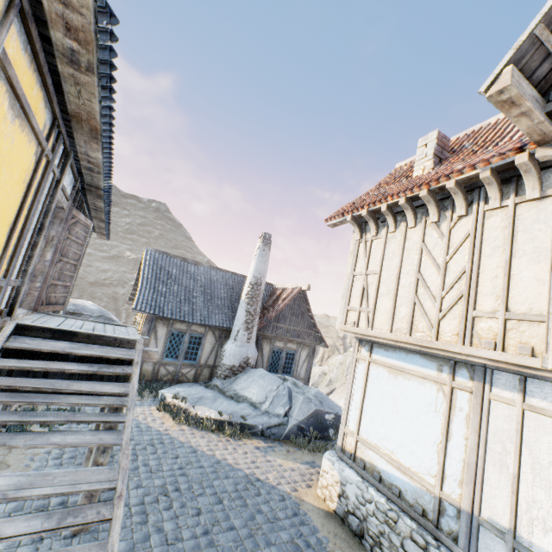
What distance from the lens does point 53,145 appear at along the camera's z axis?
12.6 ft

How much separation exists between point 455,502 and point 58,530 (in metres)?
5.40

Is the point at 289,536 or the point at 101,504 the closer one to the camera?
the point at 101,504

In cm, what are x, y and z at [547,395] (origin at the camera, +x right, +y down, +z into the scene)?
(378, 167, 385)

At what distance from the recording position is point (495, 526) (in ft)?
13.0

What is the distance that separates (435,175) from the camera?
543 cm

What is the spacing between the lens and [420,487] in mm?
4973

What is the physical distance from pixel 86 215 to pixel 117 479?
26.2 feet

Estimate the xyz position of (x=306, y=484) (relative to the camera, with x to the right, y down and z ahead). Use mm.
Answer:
(787, 5354, 7094)

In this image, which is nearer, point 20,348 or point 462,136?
point 20,348

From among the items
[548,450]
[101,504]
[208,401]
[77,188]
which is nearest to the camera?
[101,504]

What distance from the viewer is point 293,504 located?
6195 millimetres

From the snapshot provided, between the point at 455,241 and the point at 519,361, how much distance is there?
2175 mm

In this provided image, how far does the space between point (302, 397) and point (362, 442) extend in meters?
4.47

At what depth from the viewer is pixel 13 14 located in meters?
2.05

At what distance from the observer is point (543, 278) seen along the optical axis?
3.75m

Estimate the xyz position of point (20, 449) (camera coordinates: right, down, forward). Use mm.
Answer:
(-5567, 3783, 6008)

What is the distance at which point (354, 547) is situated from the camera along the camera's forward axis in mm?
5320

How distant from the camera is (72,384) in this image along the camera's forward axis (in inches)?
145

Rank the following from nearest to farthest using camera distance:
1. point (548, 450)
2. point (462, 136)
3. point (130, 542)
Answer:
point (548, 450) → point (130, 542) → point (462, 136)

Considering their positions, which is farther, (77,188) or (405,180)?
(405,180)

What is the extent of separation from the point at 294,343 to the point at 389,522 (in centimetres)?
1022

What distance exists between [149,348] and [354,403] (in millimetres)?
4927
